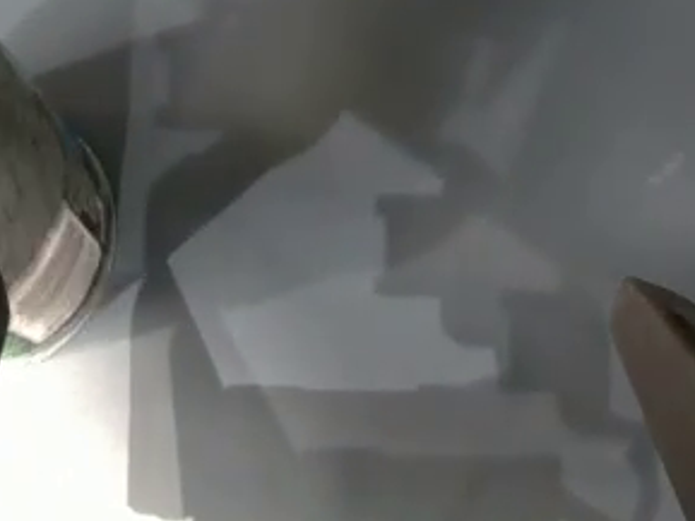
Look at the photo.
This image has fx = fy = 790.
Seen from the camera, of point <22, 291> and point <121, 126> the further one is point <121, 126>.
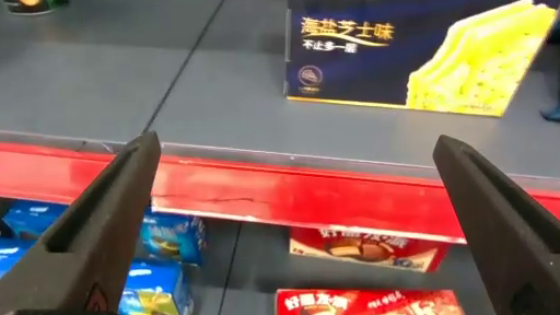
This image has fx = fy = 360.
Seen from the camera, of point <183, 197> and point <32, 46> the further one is point <32, 46>.
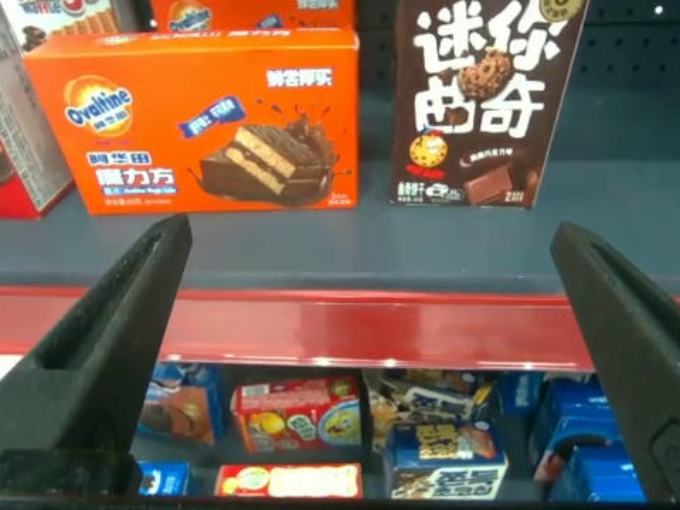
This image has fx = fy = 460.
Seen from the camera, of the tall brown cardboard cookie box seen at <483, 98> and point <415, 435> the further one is point <415, 435>.
